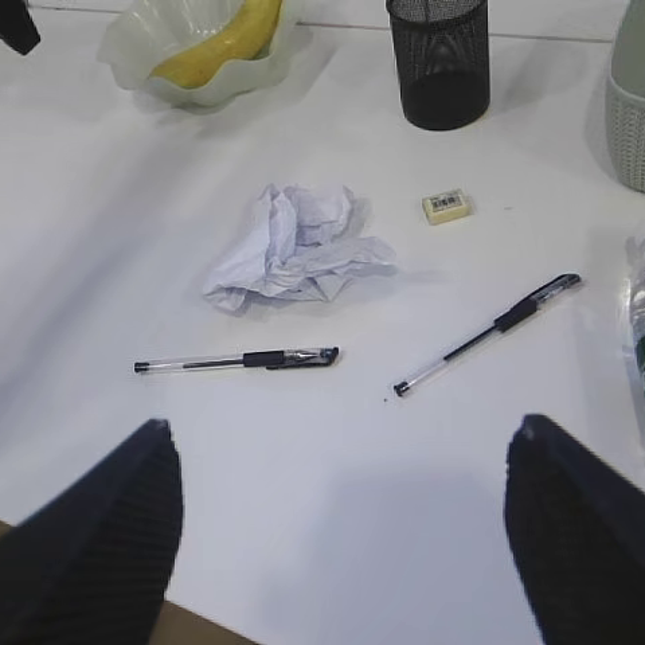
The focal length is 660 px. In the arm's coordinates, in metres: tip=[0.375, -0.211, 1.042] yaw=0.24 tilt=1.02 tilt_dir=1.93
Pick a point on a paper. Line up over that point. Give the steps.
Paper: pixel (303, 251)
Going straight down, the gripper lands at: (436, 627)
Gap right in the picture ~ -0.071 m
Gap up in the picture ~ 0.244 m
Picture right, in the arm's axes = (cos(yaw), sin(yaw)) = (cos(0.24), sin(0.24)) = (0.971, 0.238)
Picture up, in the arm's axes = (-sin(yaw), cos(yaw)) = (-0.238, 0.971)
Move = gap right * picture right + gap up * picture up = -0.071 * (0.971, 0.238) + 0.244 * (-0.238, 0.971) = (-0.127, 0.220) m
Target = tip + move = (0.375, -0.211) + (-0.127, 0.220) = (0.248, 0.009) m
Length of the move = sqrt((-0.127)**2 + 0.220**2) = 0.254 m
Lined up already (within 0.02 m)? 0.254 >= 0.02, so no
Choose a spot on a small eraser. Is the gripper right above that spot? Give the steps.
Small eraser: pixel (445, 207)
Going straight down, the gripper lands at: (436, 627)
Gap right in the picture ~ 0.036 m
Gap up in the picture ~ 0.295 m
Picture right, in the arm's axes = (cos(yaw), sin(yaw)) = (cos(0.24), sin(0.24)) = (0.971, 0.238)
Picture up, in the arm's axes = (-sin(yaw), cos(yaw)) = (-0.238, 0.971)
Move = gap right * picture right + gap up * picture up = 0.036 * (0.971, 0.238) + 0.295 * (-0.238, 0.971) = (-0.035, 0.295) m
Target = tip + move = (0.375, -0.211) + (-0.035, 0.295) = (0.340, 0.084) m
Length of the move = sqrt((-0.035)**2 + 0.295**2) = 0.297 m
Lined up (within 0.02 m)? 0.297 >= 0.02, so no
